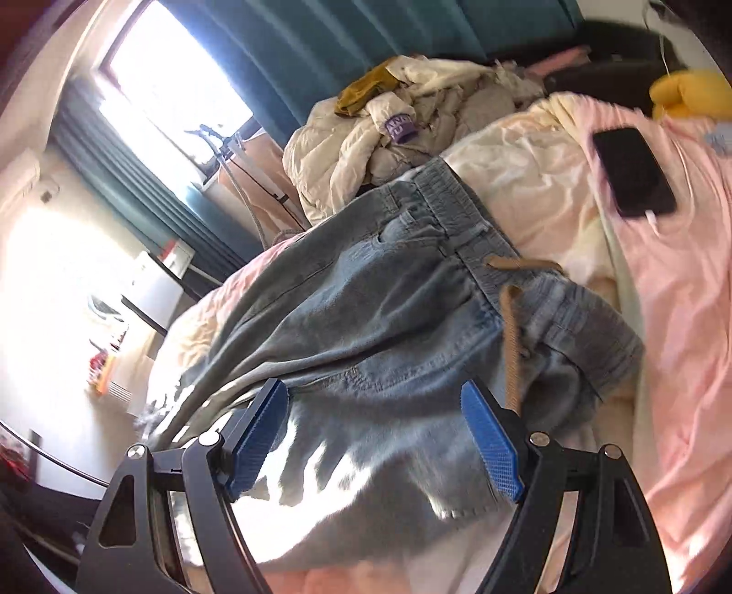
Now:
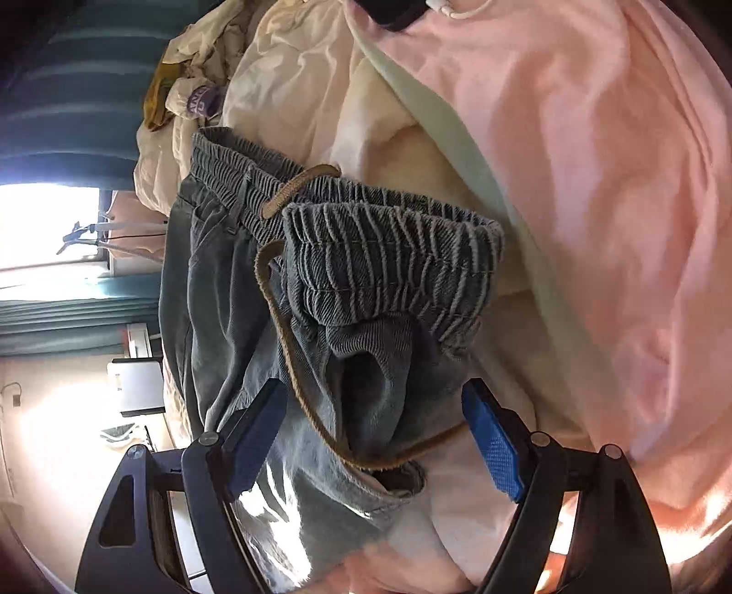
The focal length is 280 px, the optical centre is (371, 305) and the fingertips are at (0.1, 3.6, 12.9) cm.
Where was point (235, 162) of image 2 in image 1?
[468, 208]
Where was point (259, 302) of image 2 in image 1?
[431, 314]
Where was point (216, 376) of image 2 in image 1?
[312, 342]
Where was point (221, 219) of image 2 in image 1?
[439, 236]
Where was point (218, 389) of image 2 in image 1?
[308, 353]
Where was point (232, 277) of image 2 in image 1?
[428, 282]
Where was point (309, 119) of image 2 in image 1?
[530, 223]
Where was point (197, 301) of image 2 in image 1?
[368, 275]
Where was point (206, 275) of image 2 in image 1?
[399, 264]
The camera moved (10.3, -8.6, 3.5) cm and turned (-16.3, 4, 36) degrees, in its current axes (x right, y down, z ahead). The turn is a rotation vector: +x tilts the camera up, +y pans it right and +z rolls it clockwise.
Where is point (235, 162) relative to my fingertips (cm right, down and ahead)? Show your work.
In image 1: (468, 208)
Lens distortion: too large to triangulate
Estimated depth: about 19.4 cm
Right of the camera: about -11.5 cm
Down from the camera: about -12.1 cm
From the fingertips = (right, down, depth) - fingertips = (-11.5, -12.1, 19.4) - (0.1, 3.6, 12.9) = (-11.6, -15.7, 6.5) cm
Is that point where the fingertips would close? no
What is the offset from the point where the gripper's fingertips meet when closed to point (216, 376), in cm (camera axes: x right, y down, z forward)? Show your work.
In image 1: (312, 342)
Lens distortion: too large to triangulate
Estimated depth: about 28.8 cm
Right of the camera: about -18.4 cm
Down from the camera: about 8.4 cm
From the fingertips = (right, down, depth) - fingertips = (-18.4, 8.4, 28.8) - (0.1, 3.6, 12.9) = (-18.5, 4.8, 15.9) cm
Is that point where the fingertips would close? no
